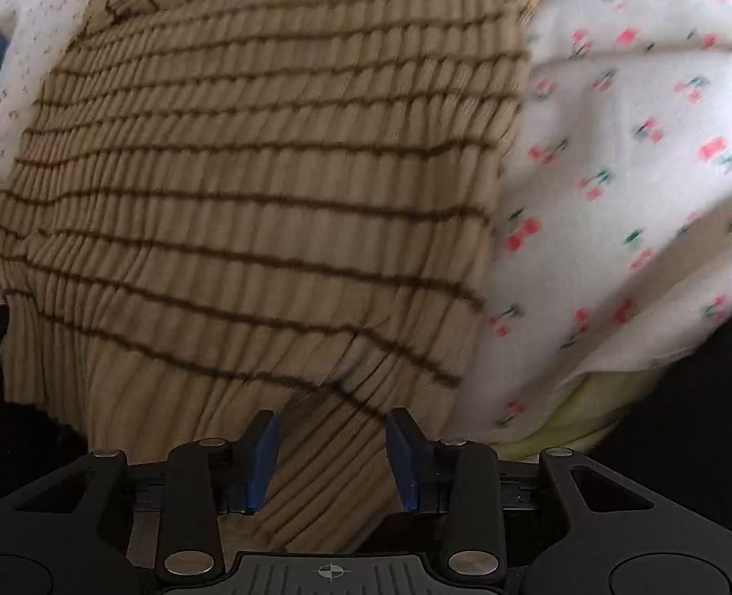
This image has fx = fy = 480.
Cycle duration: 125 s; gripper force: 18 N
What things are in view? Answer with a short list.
Striped ribbed garment, cherry-print fabric, gripper
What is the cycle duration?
The cycle duration is 125 s.
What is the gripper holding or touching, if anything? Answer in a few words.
Apparently the striped ribbed fabric
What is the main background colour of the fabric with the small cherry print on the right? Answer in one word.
White
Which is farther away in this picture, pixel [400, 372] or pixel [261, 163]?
pixel [261, 163]
